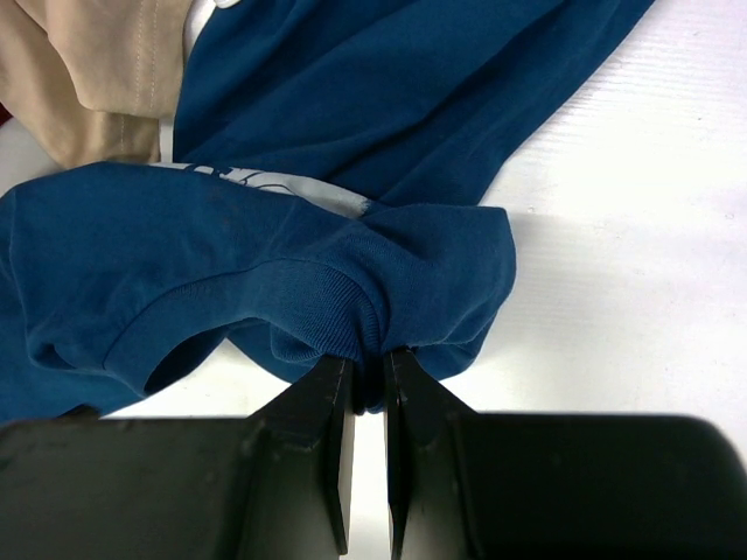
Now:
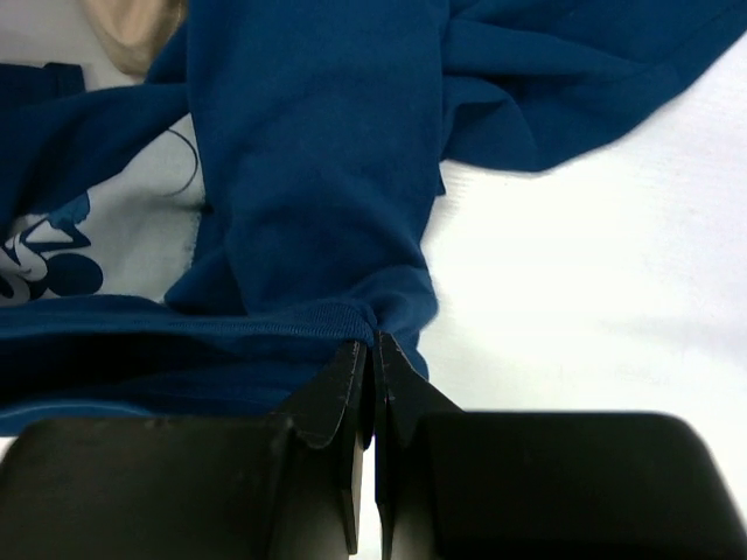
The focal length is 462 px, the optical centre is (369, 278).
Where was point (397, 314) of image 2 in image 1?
moved
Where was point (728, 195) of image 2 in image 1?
[678, 257]
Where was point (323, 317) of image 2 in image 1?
moved
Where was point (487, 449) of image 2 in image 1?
on the gripper
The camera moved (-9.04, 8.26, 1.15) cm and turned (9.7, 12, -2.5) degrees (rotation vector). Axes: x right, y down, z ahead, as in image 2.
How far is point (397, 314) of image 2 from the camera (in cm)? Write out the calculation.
Same point in image 1: it moved, so can't triangulate
Estimated depth ≈ 17.3 cm
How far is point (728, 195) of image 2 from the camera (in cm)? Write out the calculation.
Same point in image 1: (678, 257)
Lens distortion: small
Without the rotation = (678, 257) rotated by (-9.7, -12, 2.5) degrees = (554, 344)
Shift in x = 554 - 728 = -174 px
Pixels from centre = 554 - 369 = 185 px
Depth = (focal length × move right - pixels from centre × move ahead) / shift = (462 × (-9.04) - 185 × 1.15) / (-174) = (-4176.48 - 212.75) / (-174) = -4389.23 / (-174) = 25.2 cm
